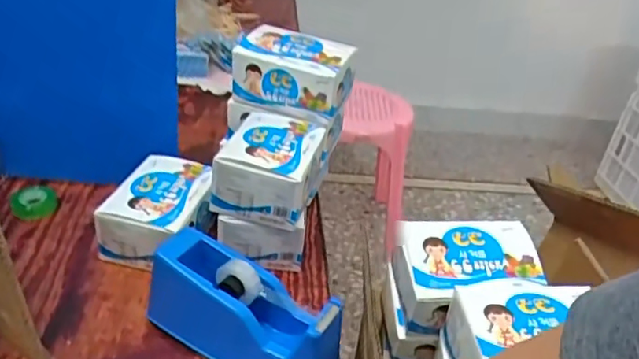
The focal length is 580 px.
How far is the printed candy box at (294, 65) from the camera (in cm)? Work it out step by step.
Edge pixels: (232, 56), (353, 80)
Actual span ≈ 17.0 cm
Span in the image = √((353 − 232)² + (80 − 56)²) = 123 px
Distance = focal length × actual span / span in the image = 580 × 17.0 / 123 = 80.2 cm
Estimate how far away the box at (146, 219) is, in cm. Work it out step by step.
Edge pixels: (110, 261), (207, 165)
Actual span ≈ 17.6 cm
Span in the image = √((207 − 110)² + (261 − 165)²) = 136 px
Distance = focal length × actual span / span in the image = 580 × 17.6 / 136 = 75.1 cm
